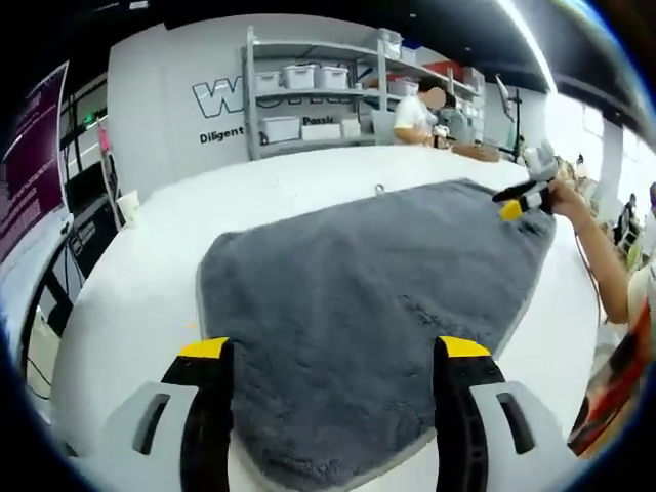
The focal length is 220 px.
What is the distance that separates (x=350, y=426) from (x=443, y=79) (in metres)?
4.033

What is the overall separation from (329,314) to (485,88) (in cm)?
583.7

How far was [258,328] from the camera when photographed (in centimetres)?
17.1

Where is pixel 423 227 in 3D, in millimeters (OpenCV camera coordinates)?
(139, -28, 310)

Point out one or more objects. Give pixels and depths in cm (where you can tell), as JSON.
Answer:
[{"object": "white bench", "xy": [133, 277]}, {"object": "towel", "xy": [379, 287], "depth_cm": 21.0}]

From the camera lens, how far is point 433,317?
0.566 ft

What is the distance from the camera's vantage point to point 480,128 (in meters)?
3.404

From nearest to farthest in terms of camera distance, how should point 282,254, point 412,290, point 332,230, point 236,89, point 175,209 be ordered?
point 412,290, point 282,254, point 332,230, point 175,209, point 236,89

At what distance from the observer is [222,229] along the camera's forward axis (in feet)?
1.114

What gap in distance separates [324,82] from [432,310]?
2.382 metres

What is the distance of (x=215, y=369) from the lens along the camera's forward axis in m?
0.075

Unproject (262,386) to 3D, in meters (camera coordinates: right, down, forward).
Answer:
(-0.050, 0.102, 0.127)

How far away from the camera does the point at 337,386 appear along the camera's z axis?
127 millimetres

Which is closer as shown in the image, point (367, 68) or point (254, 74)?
point (254, 74)

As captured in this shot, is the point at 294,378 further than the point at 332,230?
No

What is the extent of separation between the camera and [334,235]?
29.6 centimetres

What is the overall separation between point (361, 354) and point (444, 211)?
1.029ft

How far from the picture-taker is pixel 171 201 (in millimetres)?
534
